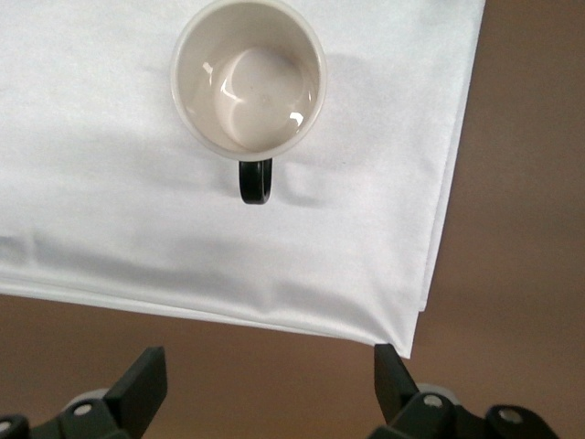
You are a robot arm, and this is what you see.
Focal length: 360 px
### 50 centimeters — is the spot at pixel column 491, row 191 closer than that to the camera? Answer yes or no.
Yes

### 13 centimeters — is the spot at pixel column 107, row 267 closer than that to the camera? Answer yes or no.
No

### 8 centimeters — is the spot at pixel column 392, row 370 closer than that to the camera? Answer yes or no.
No

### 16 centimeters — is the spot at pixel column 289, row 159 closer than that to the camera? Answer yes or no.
No

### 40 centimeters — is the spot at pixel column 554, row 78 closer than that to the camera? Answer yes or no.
Yes

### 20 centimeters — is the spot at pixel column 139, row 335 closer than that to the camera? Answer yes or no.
No

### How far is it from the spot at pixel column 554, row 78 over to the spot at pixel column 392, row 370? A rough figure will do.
The actual distance between the spot at pixel column 554, row 78 and the spot at pixel column 392, row 370 is close to 29 centimeters.

